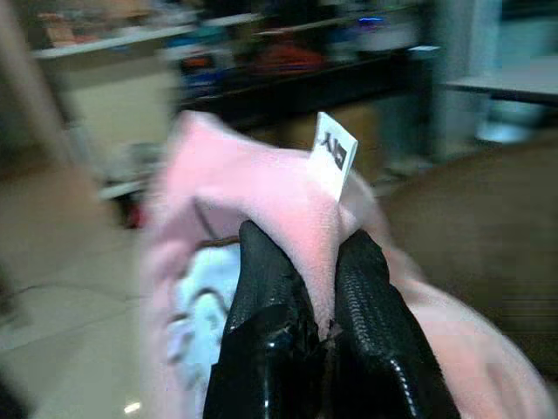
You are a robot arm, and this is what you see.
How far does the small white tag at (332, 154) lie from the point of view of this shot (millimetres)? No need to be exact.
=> 86 mm
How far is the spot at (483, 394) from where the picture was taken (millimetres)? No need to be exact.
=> 94 mm
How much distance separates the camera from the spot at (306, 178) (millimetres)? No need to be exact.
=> 87 mm
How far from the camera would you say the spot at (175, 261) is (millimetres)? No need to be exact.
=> 145 mm
